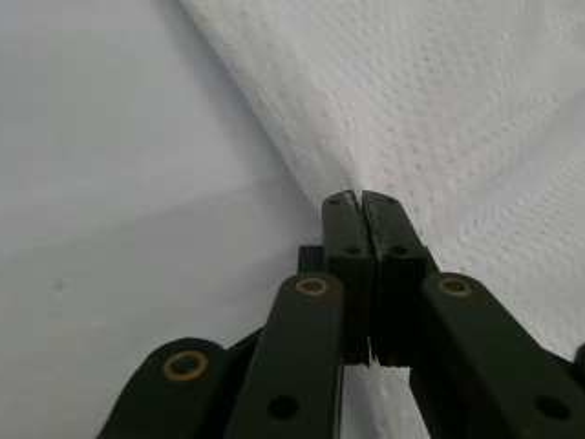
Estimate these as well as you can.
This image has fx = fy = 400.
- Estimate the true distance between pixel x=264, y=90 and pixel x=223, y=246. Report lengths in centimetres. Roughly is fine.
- About 5 cm
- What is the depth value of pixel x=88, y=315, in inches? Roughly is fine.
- About 4 in
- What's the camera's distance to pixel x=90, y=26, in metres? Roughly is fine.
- About 0.12 m
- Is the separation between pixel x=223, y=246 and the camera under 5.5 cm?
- No
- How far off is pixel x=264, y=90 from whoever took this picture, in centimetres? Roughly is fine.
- About 12 cm
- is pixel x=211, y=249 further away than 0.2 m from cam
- No
